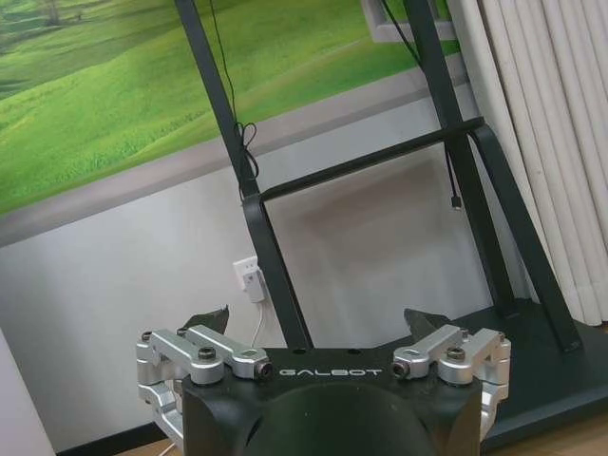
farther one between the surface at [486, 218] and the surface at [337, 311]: The surface at [337, 311]
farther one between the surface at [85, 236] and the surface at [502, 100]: The surface at [85, 236]
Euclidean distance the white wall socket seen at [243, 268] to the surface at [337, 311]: 0.29 meters
